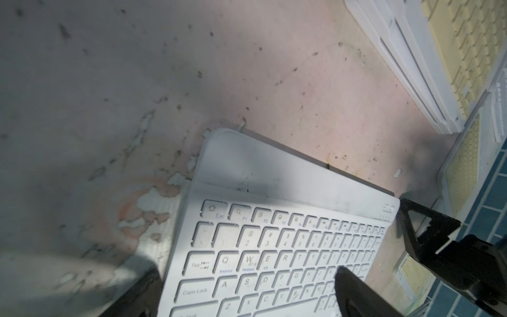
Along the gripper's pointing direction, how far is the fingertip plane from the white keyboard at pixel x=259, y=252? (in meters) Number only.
0.022
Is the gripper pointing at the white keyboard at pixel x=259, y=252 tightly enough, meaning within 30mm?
Yes
